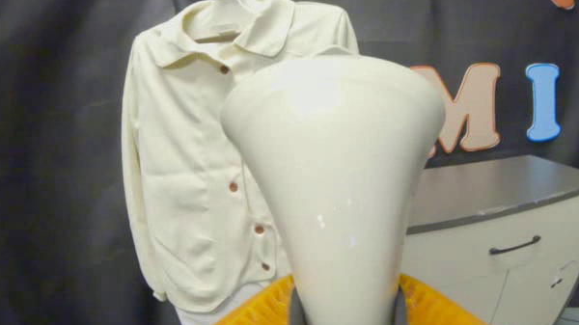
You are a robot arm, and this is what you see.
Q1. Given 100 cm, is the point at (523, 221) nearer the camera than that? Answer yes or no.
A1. yes

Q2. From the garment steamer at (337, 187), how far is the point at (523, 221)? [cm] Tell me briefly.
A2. Just about 51.9 cm.

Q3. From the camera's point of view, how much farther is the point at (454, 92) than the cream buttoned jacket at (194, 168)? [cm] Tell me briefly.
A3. by 31.7 cm

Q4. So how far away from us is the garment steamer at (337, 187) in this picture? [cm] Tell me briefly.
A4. 11.4 cm or so.

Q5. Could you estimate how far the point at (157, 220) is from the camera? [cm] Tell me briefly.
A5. Maybe 52.1 cm.

